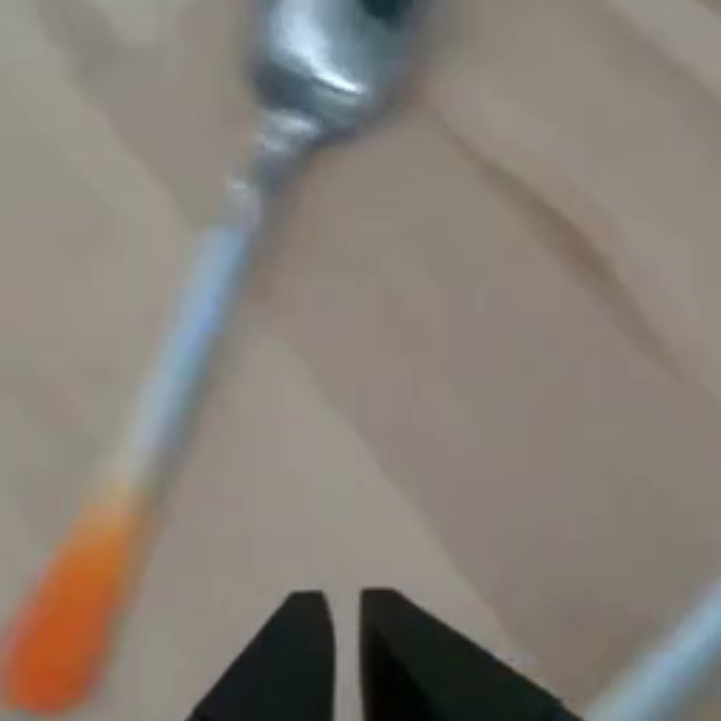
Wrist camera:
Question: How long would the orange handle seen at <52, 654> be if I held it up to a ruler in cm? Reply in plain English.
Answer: close to 3.8 centimeters

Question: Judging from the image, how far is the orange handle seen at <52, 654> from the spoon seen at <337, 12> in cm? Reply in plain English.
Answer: About 12.2 centimeters, straight-line.

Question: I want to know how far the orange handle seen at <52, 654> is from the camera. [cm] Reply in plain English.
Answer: It's 15.6 centimeters away.

